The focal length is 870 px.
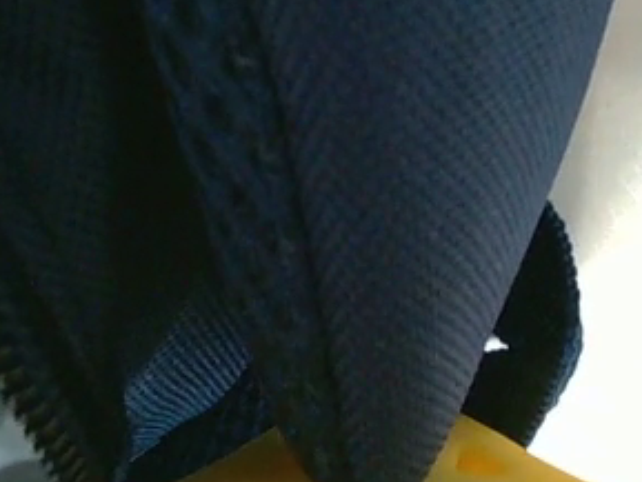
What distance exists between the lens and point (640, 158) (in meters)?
0.092

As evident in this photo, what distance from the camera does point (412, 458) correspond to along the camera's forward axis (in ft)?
0.232

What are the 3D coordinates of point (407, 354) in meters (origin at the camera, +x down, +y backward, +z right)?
(0.009, -0.067, 0.007)

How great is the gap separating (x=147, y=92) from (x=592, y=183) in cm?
5.3

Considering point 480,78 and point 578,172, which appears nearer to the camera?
point 480,78

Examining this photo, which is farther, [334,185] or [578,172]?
[578,172]

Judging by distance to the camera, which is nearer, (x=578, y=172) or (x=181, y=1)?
(x=181, y=1)

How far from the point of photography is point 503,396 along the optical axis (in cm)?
9.7

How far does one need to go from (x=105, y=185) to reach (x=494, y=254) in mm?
31

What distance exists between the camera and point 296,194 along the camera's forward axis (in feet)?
0.203

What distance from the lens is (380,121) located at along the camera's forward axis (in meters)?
0.061

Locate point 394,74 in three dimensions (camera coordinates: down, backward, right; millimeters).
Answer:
(-12, -61, 5)

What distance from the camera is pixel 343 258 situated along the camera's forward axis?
0.210 feet

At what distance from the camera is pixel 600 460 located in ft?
0.394

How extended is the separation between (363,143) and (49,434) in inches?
1.29

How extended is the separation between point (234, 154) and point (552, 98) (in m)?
0.026

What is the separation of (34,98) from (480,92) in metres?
0.033

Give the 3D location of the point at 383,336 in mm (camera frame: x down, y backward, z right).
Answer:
(7, -66, 5)

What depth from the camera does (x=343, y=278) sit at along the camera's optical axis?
0.211ft

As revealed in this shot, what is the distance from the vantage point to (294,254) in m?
0.064
